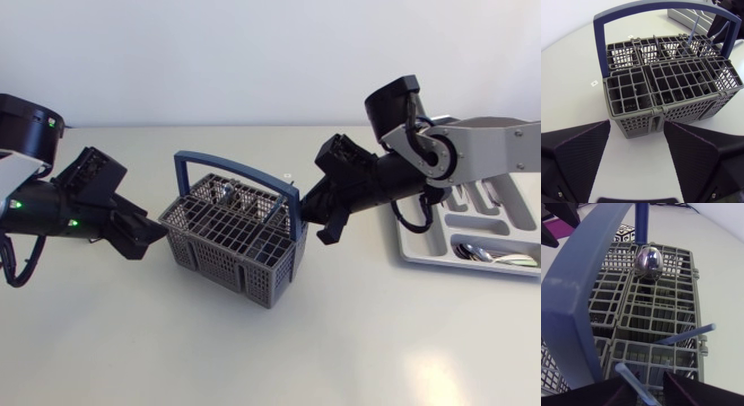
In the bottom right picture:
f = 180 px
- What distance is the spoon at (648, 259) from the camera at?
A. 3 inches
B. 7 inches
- B
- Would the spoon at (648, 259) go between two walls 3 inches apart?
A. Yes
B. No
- A
